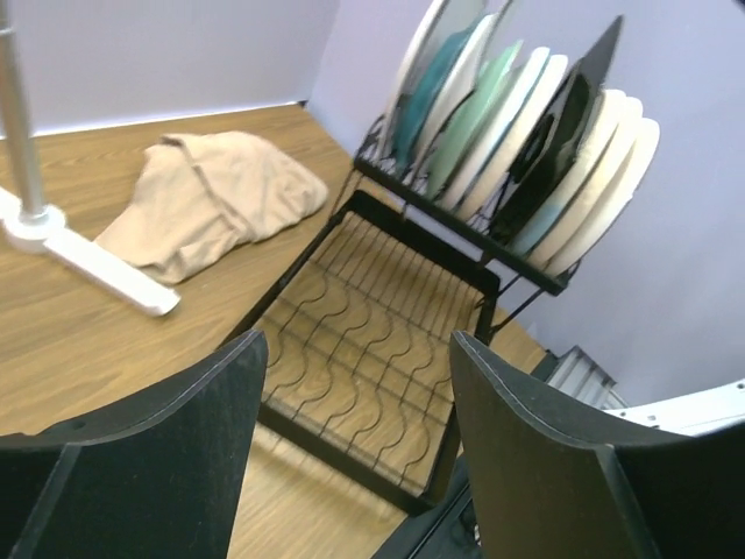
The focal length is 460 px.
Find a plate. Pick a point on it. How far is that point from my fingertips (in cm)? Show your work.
Where the fingertips would meet: pixel (356, 342), depth ≈ 14.9 cm
Plate: pixel (619, 191), depth ≈ 42.0 cm
Forward = object depth - fingertip depth = 42.0 - 14.9 = 27.1 cm
Right of the fingertips ≈ 23.3 cm
Down from the fingertips ≈ -10.6 cm
Total distance = √(forward² + right² + down²) = √(27.1² + 23.3² + (-10.6)²) = 37.3 cm
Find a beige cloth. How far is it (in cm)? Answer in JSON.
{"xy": [213, 192], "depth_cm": 65.3}
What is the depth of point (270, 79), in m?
0.870
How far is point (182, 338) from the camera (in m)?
0.536
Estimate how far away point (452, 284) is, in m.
0.777
